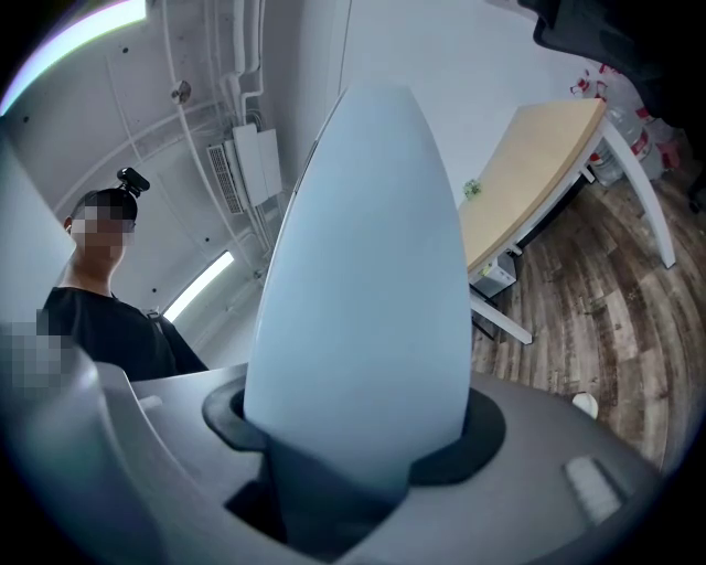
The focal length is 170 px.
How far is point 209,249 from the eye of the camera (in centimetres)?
219.5

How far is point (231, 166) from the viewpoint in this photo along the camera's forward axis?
1.454 metres

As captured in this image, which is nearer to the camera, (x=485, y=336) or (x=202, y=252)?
(x=485, y=336)

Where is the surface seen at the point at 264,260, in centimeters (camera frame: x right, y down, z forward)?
(-180.1, -39.4, 326.2)

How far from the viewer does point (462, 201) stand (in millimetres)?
1309

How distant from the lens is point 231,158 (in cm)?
139.4

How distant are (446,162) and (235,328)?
4.071m

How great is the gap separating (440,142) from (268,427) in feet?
5.842

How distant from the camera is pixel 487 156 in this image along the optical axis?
3.053 feet

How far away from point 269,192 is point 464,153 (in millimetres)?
2377

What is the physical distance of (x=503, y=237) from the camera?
1.689 feet

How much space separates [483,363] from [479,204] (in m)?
1.245

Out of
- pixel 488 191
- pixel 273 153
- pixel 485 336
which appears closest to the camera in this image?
pixel 488 191

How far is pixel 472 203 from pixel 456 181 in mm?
386

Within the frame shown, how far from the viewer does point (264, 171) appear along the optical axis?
1.825 meters

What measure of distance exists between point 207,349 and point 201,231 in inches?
91.21

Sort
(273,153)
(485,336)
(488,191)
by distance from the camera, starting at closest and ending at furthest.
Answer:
(488,191) → (485,336) → (273,153)

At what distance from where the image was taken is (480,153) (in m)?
0.952

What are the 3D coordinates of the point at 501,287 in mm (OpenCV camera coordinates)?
(1475, 75, 1304)

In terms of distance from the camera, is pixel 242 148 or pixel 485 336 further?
pixel 242 148

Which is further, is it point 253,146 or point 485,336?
point 253,146

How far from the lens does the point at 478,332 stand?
136.8cm

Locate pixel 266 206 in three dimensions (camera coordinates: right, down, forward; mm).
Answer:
(-1472, -1281, 2622)
